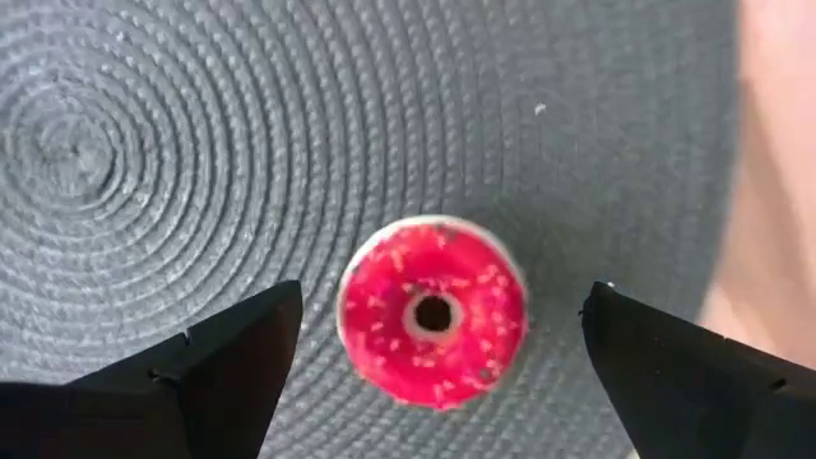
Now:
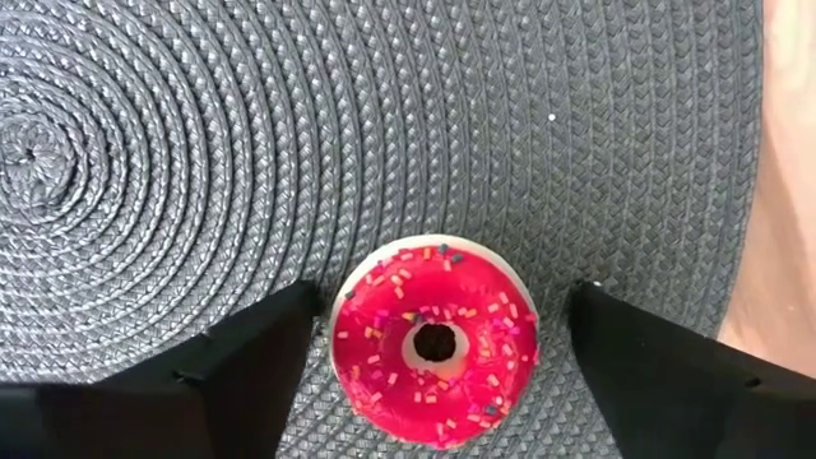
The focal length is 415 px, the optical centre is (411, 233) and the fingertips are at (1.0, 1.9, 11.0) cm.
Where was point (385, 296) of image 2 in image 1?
[386, 269]
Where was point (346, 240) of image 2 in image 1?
[351, 223]
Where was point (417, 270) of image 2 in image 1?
[415, 245]
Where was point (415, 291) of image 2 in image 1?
[412, 264]
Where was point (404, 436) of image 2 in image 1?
[405, 398]
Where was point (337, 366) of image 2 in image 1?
[344, 334]
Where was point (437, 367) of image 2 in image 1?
[436, 336]
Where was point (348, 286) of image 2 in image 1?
[354, 261]
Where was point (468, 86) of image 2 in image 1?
[462, 82]
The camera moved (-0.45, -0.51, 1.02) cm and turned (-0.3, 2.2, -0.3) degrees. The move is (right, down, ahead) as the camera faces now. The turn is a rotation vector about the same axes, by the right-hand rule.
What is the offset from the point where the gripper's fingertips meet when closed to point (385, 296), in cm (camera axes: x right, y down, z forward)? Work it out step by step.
Match in image 1: (386, 269)
Lens distortion: small
Without the rotation = (386, 269) rotated by (0.3, -2.2, 0.3) degrees = (370, 267)
Parallax in y = 267 - 296 = -29 px
Pixels from centre = 267 - 233 = 34 px
Depth = (focal length * move down - pixels from centre * move ahead) / parallax = (415 * (-0.51) - 34 * 1.02) / (-29) = (-211.65 - 34.68) / (-29) = -246.33 / (-29) = 8.5 cm
Right of the camera = (x - centre x) * depth / focal length = (385 - 411) * 8.5 / 415 = -0.5 cm
Down from the camera = (y - centre y) * depth / focal length = (296 - 233) * 8.5 / 415 = 1.3 cm
From the fingertips = (right, down, depth) - fingertips = (-0.5, 1.3, 8.5) - (1.0, 1.9, 11.0) = (-1.5, -0.6, -2.5) cm
If I closed now, would that point be between the fingertips? maybe
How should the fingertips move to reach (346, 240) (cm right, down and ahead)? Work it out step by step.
Match in image 1: (351, 223)
Lens distortion: small
Without the rotation = (351, 223) rotated by (0.3, -2.2, 0.3) degrees = (335, 220)
Parallax in y = 220 - 240 = -20 px
Pixels from centre = 220 - 233 = -13 px
Depth = (focal length * move down - pixels from centre * move ahead) / parallax = (415 * (-0.51) - (-13) * 1.02) / (-20) = (-211.65 - (-13.26)) / (-20) = -198.39 / (-20) = 9.9 cm
Right of the camera = (x - centre x) * depth / focal length = (346 - 411) * 9.9 / 415 = -1.6 cm
Down from the camera = (y - centre y) * depth / focal length = (240 - 233) * 9.9 / 415 = 0.2 cm
From the fingertips = (right, down, depth) - fingertips = (-1.6, 0.2, 9.9) - (1.0, 1.9, 11.0) = (-2.6, -1.7, -1.1) cm
If I closed now, would that point be between the fingertips? no
